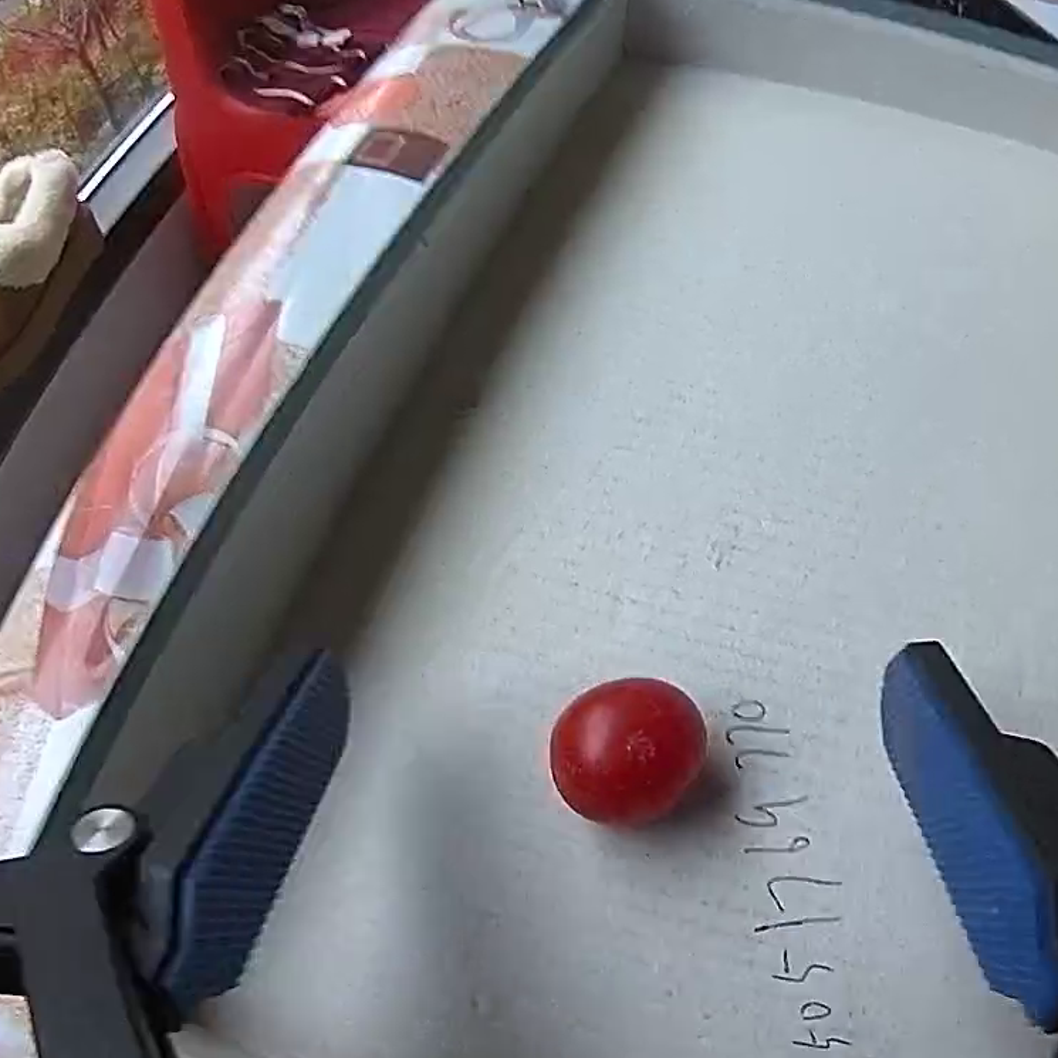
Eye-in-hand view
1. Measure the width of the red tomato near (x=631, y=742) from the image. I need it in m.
0.02 m
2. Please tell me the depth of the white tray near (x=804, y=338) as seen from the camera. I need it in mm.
190 mm
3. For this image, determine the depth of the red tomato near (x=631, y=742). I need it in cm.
11 cm
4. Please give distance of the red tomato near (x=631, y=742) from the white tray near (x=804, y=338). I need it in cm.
11 cm
